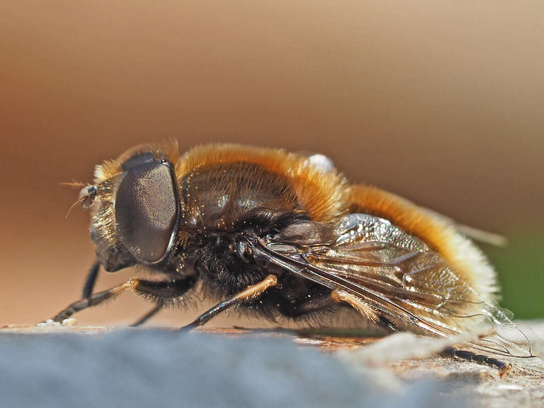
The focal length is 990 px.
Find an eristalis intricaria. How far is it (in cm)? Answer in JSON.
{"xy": [290, 244], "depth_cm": 2.6}
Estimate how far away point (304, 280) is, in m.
0.03
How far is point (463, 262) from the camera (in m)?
0.03
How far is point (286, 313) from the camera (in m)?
0.03
